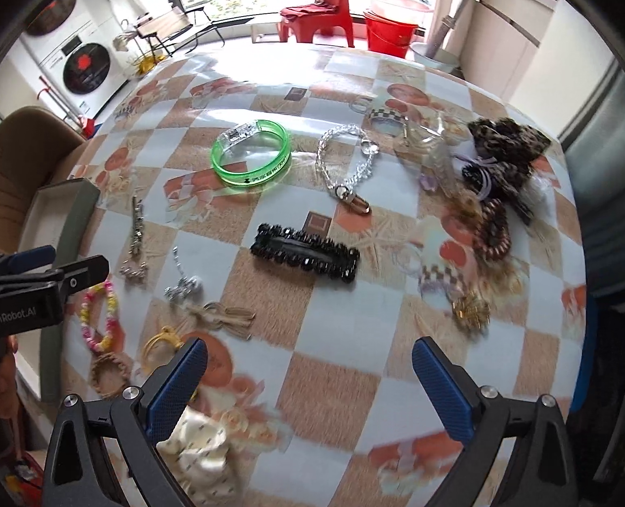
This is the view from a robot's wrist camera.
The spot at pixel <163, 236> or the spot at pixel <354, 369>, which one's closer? spot at pixel <354, 369>
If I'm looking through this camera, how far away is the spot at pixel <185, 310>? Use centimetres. 18.0
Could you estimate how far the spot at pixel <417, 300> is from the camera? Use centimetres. 17.4
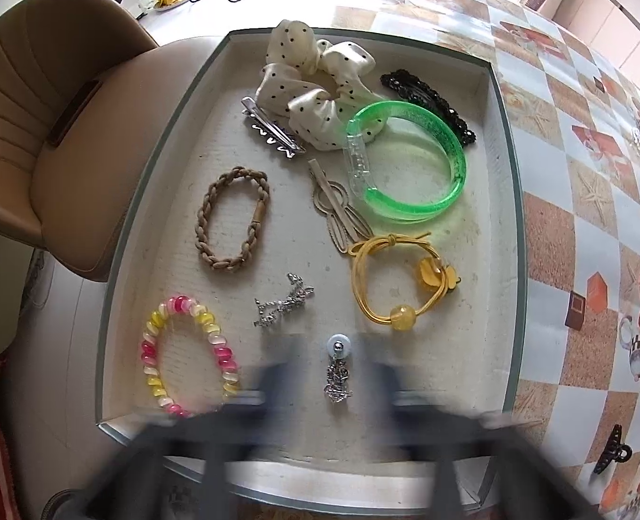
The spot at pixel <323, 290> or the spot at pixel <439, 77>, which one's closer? spot at pixel <323, 290>
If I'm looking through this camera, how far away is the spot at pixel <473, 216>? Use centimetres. 16.1
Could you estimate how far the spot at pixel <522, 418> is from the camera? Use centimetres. 12.9
